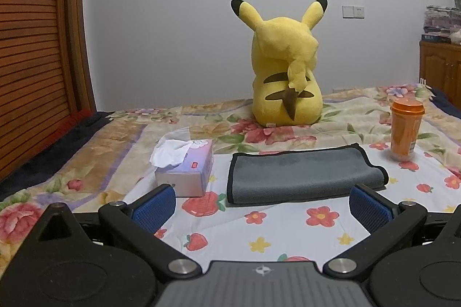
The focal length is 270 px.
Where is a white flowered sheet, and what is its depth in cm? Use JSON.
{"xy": [287, 225], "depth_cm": 40.0}
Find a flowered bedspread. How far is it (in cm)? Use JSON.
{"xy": [364, 105], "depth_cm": 101.4}
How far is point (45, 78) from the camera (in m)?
0.655
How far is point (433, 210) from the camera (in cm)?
38.4
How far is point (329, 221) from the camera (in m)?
0.401
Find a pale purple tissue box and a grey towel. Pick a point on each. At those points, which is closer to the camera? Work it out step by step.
Pale purple tissue box: pixel (185, 169), depth ≈ 47.3 cm
Grey towel: pixel (304, 172), depth ≈ 53.3 cm
Compare the depths: 47.3 < 53.3
Closer: pale purple tissue box
